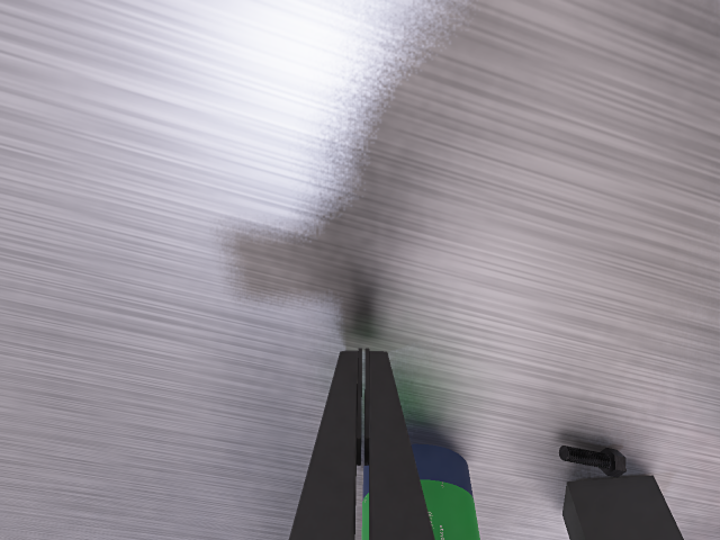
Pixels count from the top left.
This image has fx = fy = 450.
Q: Which one's nearer, the bolt seen at (602, 459) or the spot at (388, 164)?
A: The spot at (388, 164).
Q: What depth would a depth sensor at the camera report for the spot at (383, 223), in cm?
A: Approximately 11.7 cm.
Q: Distance of the block seen at (618, 510) from the lens, in cm?
A: Approximately 19.4 cm.
Q: Out of the spot at (97, 419) and the spot at (16, 469), which one is the farther away?
A: The spot at (16, 469).
